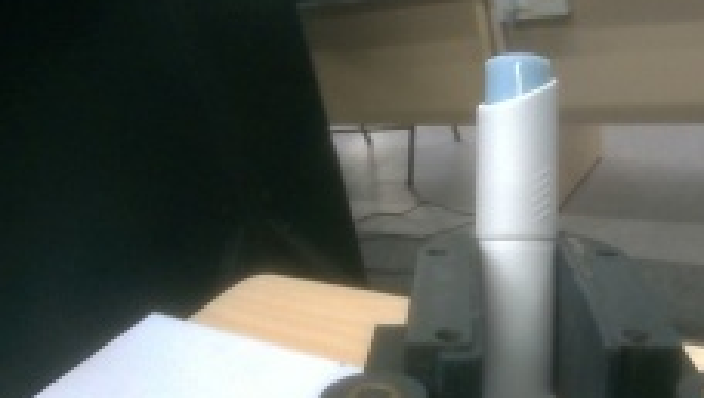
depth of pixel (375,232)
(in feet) The camera is 6.8 ft from pixel (375,232).
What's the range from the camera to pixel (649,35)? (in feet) I'd estimate 4.6 ft.
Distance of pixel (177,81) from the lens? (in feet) 4.0 ft or so.
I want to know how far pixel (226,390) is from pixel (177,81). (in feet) It's about 2.8 ft.
